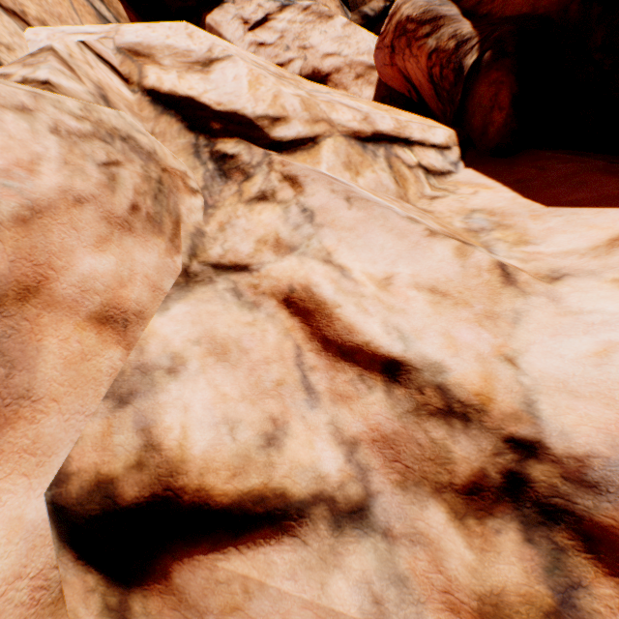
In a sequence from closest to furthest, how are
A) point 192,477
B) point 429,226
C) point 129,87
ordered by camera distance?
point 192,477 < point 429,226 < point 129,87

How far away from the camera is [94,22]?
9508 mm

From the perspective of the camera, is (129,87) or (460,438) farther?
(129,87)

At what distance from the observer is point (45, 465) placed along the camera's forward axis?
7.57 feet

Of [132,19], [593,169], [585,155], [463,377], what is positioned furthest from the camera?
[132,19]

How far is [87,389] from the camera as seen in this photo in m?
2.72

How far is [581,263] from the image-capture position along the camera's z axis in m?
3.05

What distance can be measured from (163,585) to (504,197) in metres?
5.96

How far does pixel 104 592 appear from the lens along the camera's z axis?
6.95ft

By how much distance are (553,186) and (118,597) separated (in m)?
6.49

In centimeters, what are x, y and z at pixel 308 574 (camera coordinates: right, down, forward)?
(-1, 167, 195)

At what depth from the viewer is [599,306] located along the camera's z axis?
2.61 m

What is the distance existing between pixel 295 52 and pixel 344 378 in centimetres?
1300

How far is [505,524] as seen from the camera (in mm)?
1972

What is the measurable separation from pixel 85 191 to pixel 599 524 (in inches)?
196

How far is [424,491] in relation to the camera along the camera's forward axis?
2.20m

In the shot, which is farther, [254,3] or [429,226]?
[254,3]

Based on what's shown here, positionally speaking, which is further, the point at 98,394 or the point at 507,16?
the point at 507,16

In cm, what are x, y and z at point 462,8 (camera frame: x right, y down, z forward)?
(371, -729, 748)

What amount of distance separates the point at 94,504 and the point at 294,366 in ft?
6.01

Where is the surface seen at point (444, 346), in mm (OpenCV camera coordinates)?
(1235, 341, 2832)

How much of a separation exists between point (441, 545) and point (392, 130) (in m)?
6.93

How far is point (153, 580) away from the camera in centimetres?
206
